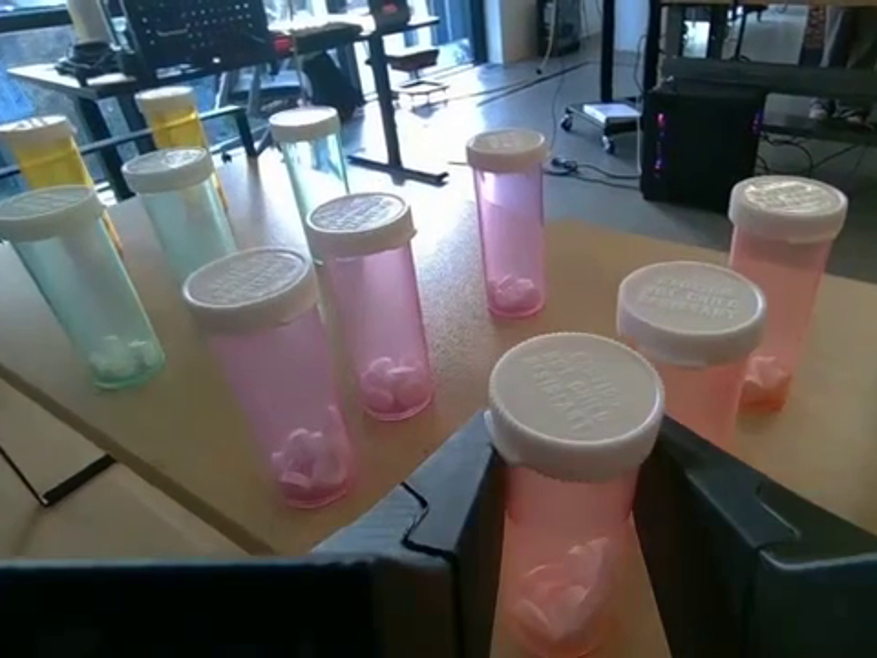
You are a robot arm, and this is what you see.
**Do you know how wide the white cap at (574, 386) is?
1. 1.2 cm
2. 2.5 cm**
2

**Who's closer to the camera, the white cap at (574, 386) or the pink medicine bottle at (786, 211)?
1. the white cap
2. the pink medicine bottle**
1

